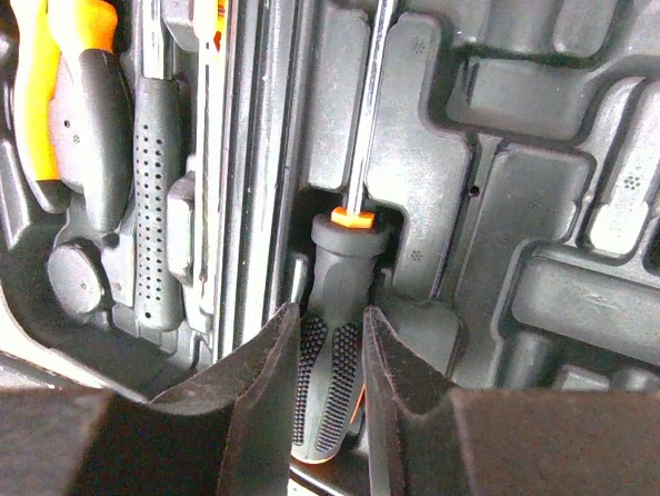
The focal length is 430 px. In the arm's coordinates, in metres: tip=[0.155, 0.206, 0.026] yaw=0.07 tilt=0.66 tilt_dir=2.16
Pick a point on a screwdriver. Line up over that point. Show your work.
Screwdriver: at (332, 264)
Going straight down, the gripper lands at: (333, 317)
Error right in the image ~ 0.006 m
Error up in the image ~ 0.025 m
Image right, in the arm's axes = (cos(yaw), sin(yaw)) = (cos(0.07), sin(0.07)) = (0.998, 0.070)
Image up, in the arm's axes = (-sin(yaw), cos(yaw)) = (-0.070, 0.998)
Move = error right * image right + error up * image up = 0.006 * (0.998, 0.070) + 0.025 * (-0.070, 0.998) = (0.004, 0.025) m
Goal = tip + move = (0.155, 0.206) + (0.004, 0.025) = (0.159, 0.231) m
Length of the move = sqrt(0.004**2 + 0.025**2) = 0.025 m
Lined up already (within 0.02 m)? 0.025 >= 0.02, so no
